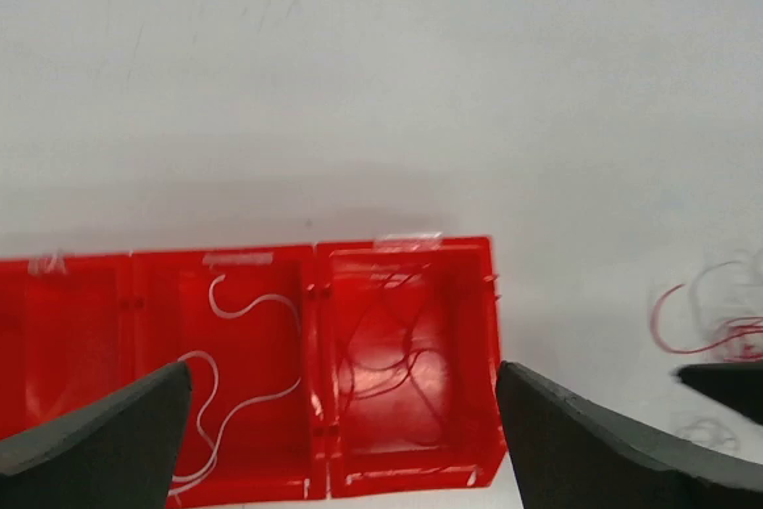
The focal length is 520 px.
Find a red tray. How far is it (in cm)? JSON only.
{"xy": [411, 354], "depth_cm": 41.6}
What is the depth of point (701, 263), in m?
0.436
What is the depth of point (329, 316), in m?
0.339
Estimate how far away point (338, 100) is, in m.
0.434
